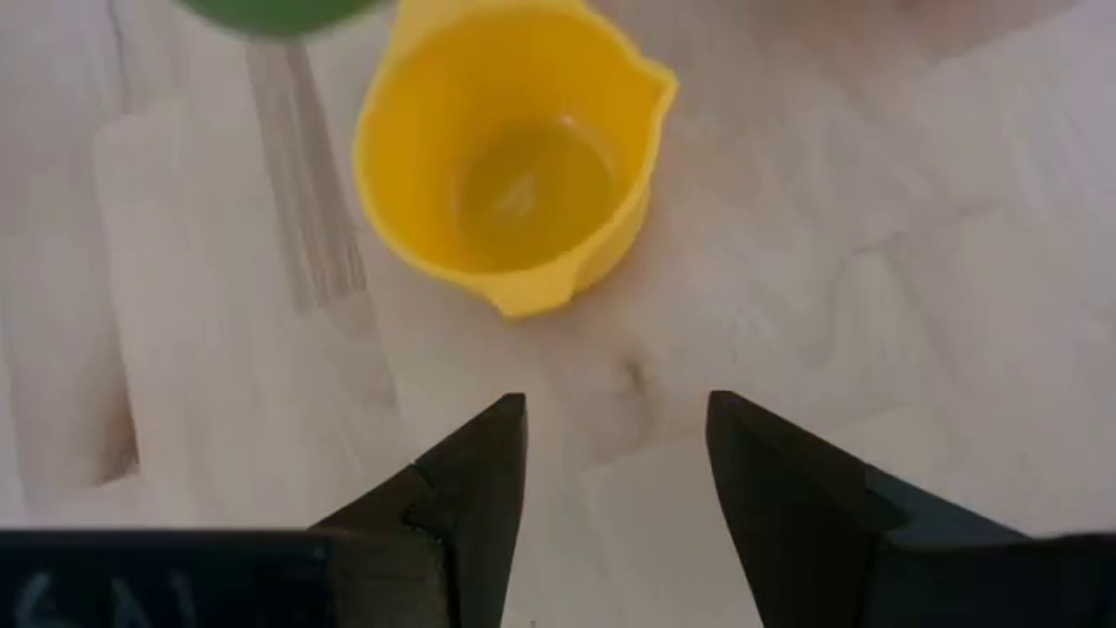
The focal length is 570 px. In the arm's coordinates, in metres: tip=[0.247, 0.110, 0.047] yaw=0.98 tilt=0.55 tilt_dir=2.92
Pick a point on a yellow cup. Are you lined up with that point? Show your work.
Yellow cup: pixel (506, 184)
Where the gripper would land: (640, 412)
Error right in the image ≈ -0.040 m
Error up in the image ≈ 0.071 m
Image right, in the arm's axes = (cos(yaw), sin(yaw)) = (cos(0.98), sin(0.98)) = (0.557, 0.830)
Image up, in the arm's axes = (-sin(yaw), cos(yaw)) = (-0.830, 0.557)
Move = error right × image right + error up × image up = -0.040 × (0.557, 0.830) + 0.071 × (-0.830, 0.557) = (-0.081, 0.006) m
Target = tip + move = (0.247, 0.110) + (-0.081, 0.006) = (0.166, 0.116) m
Length of the move = √((-0.081)² + 0.006²) = 0.081 m
Lined up (within 0.02 m)? 0.081 ≥ 0.02, so no
